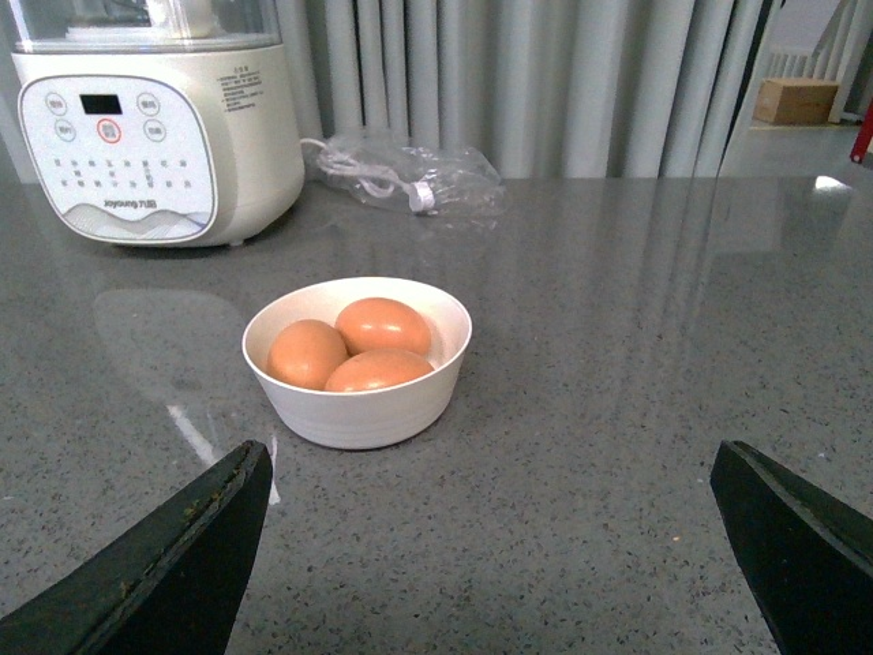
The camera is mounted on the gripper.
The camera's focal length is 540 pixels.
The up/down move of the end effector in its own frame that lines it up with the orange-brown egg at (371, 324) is 8 cm down.
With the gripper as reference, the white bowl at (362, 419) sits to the left.
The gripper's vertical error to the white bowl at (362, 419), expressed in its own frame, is 9 cm down.
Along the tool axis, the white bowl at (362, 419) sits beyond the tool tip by 12 cm.
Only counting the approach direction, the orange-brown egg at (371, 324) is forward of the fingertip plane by 19 cm.
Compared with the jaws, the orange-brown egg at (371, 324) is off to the left.
